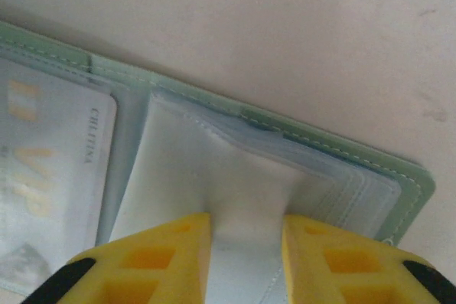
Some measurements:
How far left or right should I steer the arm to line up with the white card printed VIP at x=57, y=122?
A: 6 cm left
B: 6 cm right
A: 6 cm left

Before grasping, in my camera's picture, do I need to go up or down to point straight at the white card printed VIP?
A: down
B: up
B: up

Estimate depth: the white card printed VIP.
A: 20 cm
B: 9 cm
B: 9 cm

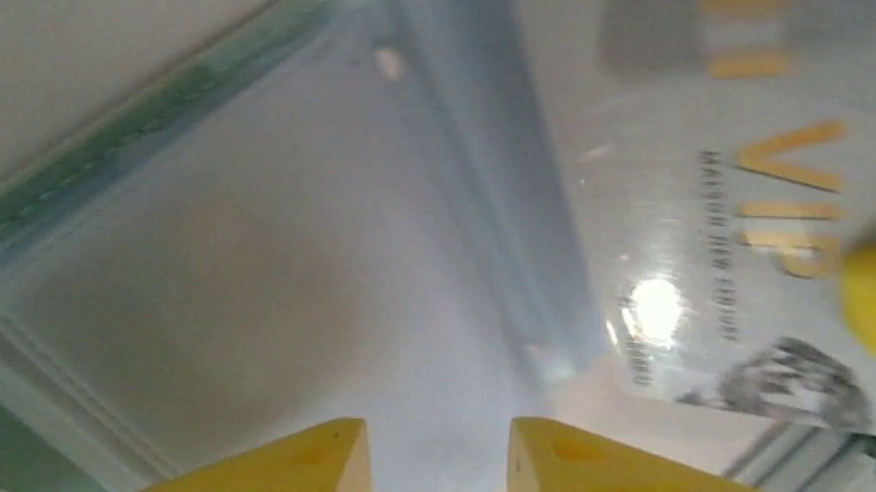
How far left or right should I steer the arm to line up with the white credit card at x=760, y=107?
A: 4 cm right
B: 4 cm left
A: 4 cm right

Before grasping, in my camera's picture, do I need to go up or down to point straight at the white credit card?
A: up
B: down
A: up

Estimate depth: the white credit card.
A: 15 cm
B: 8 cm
B: 8 cm

